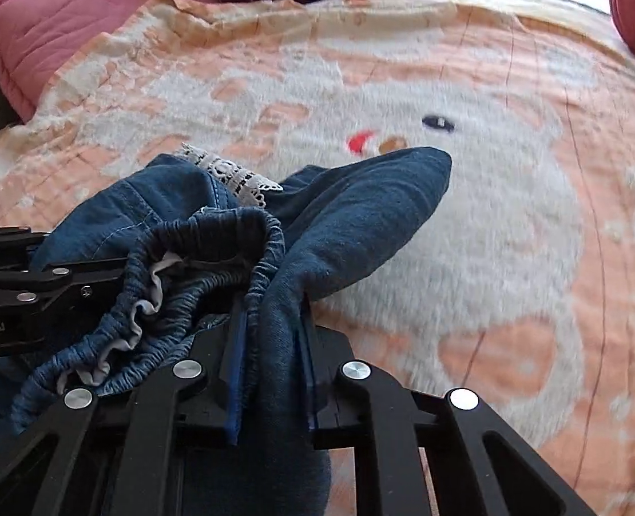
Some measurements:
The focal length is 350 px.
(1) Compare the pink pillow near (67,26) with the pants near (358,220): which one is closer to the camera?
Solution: The pants.
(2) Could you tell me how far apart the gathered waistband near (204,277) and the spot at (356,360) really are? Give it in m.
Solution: About 0.068m.
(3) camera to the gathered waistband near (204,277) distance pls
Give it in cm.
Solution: About 12.7cm.
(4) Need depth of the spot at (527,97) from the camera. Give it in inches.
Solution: About 12.4in.
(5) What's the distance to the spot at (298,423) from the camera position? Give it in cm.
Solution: About 9.3cm.
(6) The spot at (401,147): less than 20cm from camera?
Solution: Nope.
